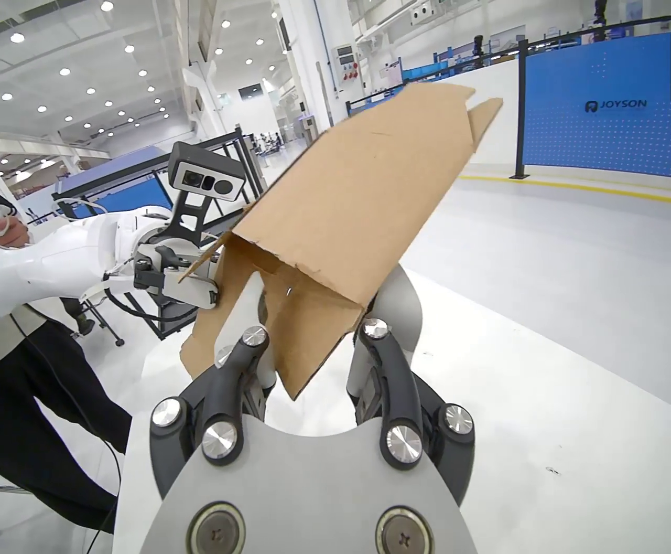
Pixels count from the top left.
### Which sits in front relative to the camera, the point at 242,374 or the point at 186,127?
The point at 242,374

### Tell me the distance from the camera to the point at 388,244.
0.101m

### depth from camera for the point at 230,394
0.070m

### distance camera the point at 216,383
0.074m

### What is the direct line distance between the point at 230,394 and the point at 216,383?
0.007m

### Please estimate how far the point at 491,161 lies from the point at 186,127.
5.628m

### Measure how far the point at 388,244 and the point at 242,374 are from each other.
0.070m

